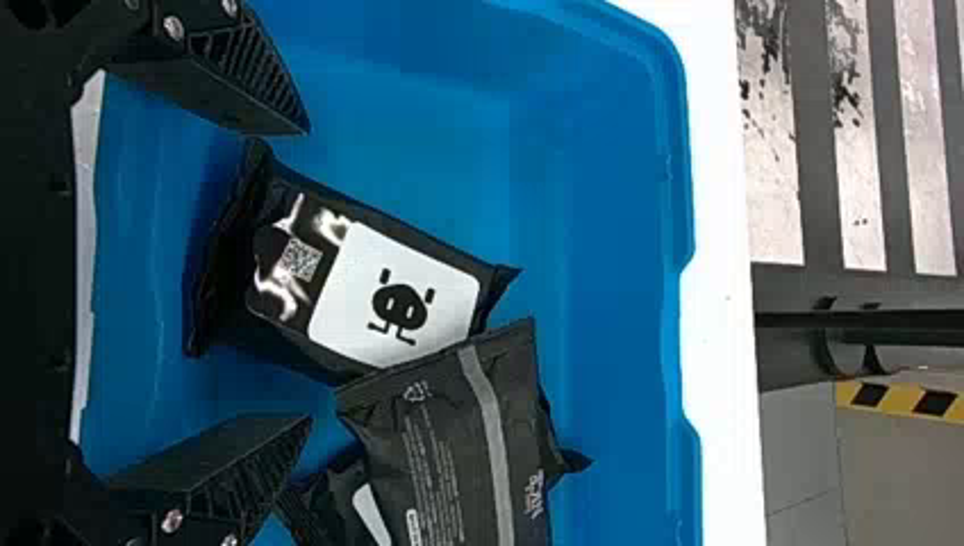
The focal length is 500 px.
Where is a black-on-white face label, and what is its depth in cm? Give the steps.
Pixel: (396, 301)
Endpoints: (372, 364), (420, 254)
Apparent size = sqrt((420 - 372)^2 + (364 - 254)^2) = 120 px
Physical size: about 5.2 cm
Depth = focal length * physical size / apparent size = 500 * 5.2 / 120 = 21.7 cm
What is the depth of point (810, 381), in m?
1.855
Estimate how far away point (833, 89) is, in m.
2.141
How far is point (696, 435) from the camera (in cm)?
24.1
